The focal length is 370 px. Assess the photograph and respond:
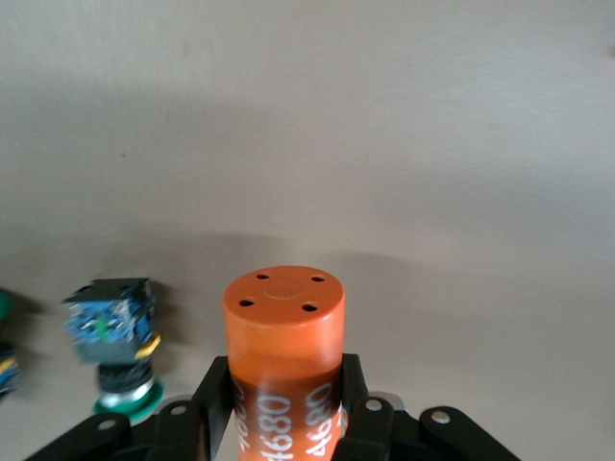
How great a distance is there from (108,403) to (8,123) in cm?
16.1

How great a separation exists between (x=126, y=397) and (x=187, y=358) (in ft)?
0.13

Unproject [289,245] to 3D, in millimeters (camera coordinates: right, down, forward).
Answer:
(-12, 6, 210)

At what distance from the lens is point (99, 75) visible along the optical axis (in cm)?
18.1

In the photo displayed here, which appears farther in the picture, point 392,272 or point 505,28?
point 392,272

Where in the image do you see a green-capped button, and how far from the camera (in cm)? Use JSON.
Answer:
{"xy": [114, 342], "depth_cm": 20.1}

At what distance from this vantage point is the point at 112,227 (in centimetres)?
20.8

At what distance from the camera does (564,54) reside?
0.582ft

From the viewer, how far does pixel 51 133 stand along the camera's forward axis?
19.0 cm

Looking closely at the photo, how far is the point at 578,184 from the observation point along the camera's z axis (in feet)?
0.65

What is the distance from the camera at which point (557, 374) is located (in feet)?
0.79

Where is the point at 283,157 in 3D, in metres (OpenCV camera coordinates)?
(-0.014, -0.040, 0.194)

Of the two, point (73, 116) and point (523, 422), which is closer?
point (73, 116)

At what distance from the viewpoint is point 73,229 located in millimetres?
208

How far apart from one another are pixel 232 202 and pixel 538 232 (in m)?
0.17

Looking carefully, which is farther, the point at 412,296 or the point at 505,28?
the point at 412,296

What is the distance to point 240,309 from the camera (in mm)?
125

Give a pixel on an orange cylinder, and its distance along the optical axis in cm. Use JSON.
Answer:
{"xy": [284, 326], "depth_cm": 11.7}

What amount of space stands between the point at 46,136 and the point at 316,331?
0.17 metres
